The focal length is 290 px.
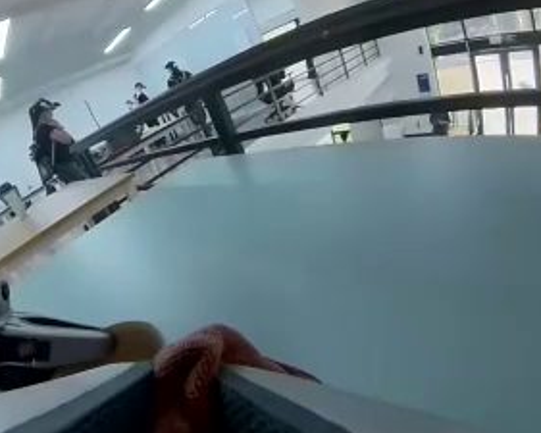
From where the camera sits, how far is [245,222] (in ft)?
1.647

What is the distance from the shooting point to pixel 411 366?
0.717ft

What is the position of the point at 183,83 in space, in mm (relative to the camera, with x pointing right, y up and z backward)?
(-280, 467, -927)

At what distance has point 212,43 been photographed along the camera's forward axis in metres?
5.408

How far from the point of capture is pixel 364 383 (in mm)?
217

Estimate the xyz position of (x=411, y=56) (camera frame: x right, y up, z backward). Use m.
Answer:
(3.299, 3.483, -6.152)

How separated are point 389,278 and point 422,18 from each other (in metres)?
0.512

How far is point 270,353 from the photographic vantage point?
0.869ft

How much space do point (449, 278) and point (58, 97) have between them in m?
6.591

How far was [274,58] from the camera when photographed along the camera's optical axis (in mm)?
709

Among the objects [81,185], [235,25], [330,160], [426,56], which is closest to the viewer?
[330,160]

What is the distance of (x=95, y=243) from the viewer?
0.627 metres

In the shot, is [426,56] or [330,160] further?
[426,56]

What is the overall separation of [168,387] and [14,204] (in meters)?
2.108

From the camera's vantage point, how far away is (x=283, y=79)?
13.820ft

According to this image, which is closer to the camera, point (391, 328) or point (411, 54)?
point (391, 328)

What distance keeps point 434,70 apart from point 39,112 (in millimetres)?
7428

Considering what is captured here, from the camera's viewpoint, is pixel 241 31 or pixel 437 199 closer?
pixel 437 199

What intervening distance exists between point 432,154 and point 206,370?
531 mm

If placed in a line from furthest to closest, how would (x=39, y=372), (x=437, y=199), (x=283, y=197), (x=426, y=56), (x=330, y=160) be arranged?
(x=426, y=56) → (x=330, y=160) → (x=283, y=197) → (x=437, y=199) → (x=39, y=372)

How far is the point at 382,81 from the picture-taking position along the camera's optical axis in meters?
6.251

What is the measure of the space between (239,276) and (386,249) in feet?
0.600

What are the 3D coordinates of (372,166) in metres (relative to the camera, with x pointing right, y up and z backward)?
(0.184, 0.088, -0.534)
